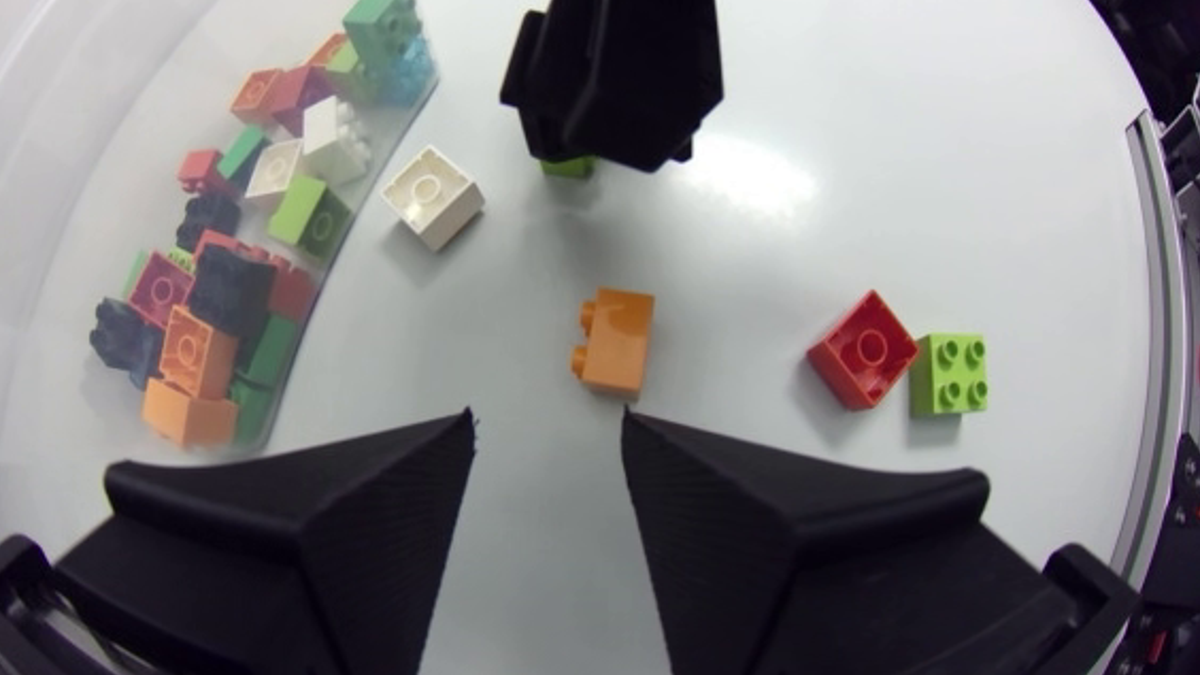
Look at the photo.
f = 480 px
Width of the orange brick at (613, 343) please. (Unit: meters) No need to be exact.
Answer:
approximately 0.02 m
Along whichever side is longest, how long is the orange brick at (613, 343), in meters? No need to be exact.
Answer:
approximately 0.04 m
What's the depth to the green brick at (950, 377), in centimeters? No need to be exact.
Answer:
approximately 14 cm
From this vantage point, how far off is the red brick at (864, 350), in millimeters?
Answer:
approximately 151 mm
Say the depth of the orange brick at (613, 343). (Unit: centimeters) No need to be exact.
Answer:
approximately 16 cm
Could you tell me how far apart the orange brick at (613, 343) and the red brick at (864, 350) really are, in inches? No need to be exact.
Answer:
approximately 4 in
